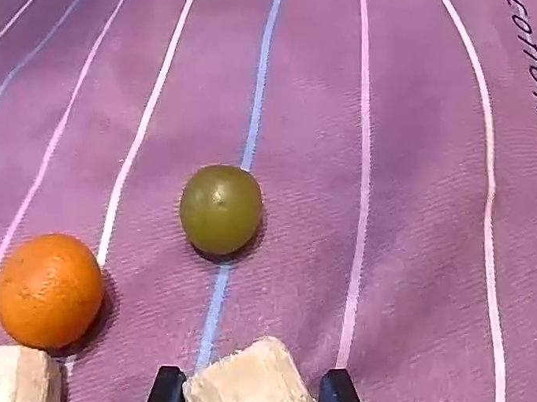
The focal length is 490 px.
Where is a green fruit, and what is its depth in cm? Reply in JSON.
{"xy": [221, 210], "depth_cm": 14.2}
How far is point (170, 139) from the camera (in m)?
0.18
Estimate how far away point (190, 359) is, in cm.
13.8
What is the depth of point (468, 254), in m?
0.14
